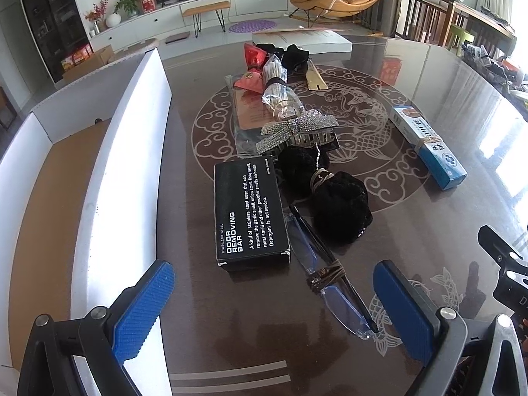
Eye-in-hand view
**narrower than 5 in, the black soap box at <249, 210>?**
yes

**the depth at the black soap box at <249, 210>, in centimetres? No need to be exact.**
20 cm

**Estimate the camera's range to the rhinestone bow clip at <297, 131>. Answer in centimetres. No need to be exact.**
24 cm

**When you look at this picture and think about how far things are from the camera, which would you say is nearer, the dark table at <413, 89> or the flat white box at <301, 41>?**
the dark table

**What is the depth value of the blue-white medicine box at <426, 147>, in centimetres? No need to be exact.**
25 cm

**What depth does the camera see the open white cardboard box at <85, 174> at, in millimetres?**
286 mm

